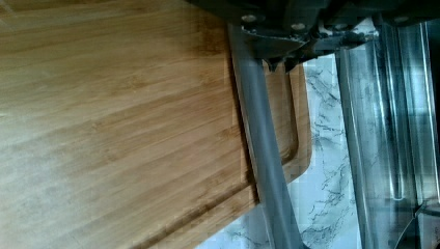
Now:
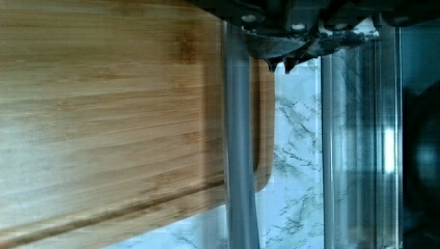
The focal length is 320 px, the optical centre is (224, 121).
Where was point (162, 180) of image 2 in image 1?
[211, 182]
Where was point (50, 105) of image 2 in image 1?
[84, 129]
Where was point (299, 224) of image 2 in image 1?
[340, 194]
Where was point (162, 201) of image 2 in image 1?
[215, 205]
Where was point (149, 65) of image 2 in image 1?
[176, 64]
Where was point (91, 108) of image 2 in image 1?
[127, 123]
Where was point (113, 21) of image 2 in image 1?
[130, 22]
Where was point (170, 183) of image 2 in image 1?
[219, 184]
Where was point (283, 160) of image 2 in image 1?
[317, 134]
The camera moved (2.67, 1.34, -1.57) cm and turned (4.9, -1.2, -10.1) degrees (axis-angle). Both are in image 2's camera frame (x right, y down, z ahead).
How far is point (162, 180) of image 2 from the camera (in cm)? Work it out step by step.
Match in image 1: (211, 182)
Lens distortion: small
With the camera's turn undone = (211, 182) rotated by (-4.9, 1.2, 10.1) degrees = (204, 208)
Shift in x = 204 − 162 = 42 px
Pixels from centre = 204 − 224 = -20 px
Depth = (focal length × move right − pixels from centre × move ahead) ÷ shift = (320 × 2.67 − (-20) × (-1.57)) ÷ 42 = (854.4 − 31.4) ÷ 42 = 823 ÷ 42 = 19.6 cm
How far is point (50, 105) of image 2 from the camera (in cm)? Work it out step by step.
Match in image 1: (84, 129)
Lens distortion: small
With the camera's turn undone = (84, 129) rotated by (-4.9, 1.2, 10.1) degrees = (90, 132)
Shift in x = 90 − 50 = 40 px
Pixels from centre = 90 − 224 = -134 px
Depth = (focal length × move right − pixels from centre × move ahead) ÷ shift = (320 × 2.67 − (-134) × (-1.57)) ÷ 40 = (854.4 − 210.38) ÷ 40 = 644.02 ÷ 40 = 16.1 cm
